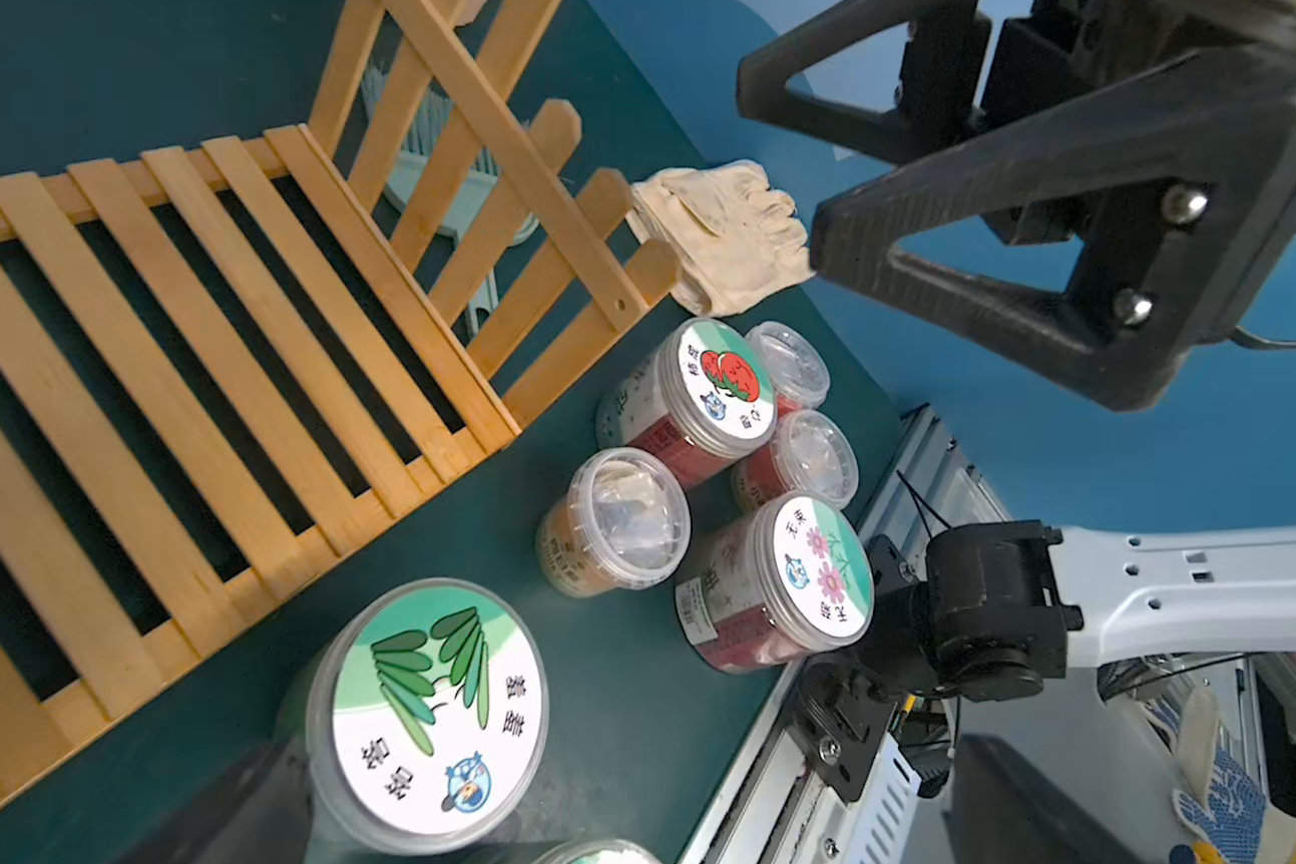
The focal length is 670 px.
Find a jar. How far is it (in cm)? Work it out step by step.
Pixel: (772, 582)
Opposite edges: (677, 609), (865, 555)
Span in the image = √((865 - 677)² + (609 - 555)²) = 196 px
Physical span ≈ 11.5 cm
Depth = focal length × physical span / span in the image = 670 × 11.5 / 196 = 39.3 cm
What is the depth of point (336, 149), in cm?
38.2
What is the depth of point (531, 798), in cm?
31.7
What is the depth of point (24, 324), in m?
0.266
